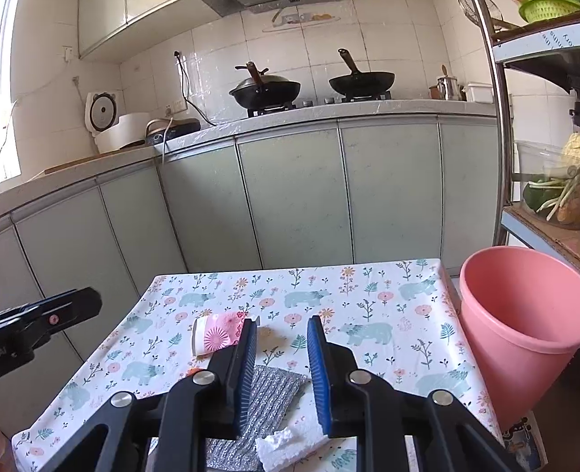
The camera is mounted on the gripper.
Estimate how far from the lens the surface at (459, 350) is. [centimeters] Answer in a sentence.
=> The distance between the lens and the surface at (459, 350) is 23.4cm.
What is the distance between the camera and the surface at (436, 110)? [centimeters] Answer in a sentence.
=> From the viewpoint of this photo, the surface at (436, 110) is 85.9cm away.
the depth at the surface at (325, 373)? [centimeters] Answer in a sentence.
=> The z-distance from the camera to the surface at (325, 373) is 7.9cm.
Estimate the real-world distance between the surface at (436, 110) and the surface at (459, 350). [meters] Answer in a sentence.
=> The direct distance between the surface at (436, 110) and the surface at (459, 350) works out to 0.940m.
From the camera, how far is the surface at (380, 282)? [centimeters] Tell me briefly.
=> The depth of the surface at (380, 282) is 39.5cm.
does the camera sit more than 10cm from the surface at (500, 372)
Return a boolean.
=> True
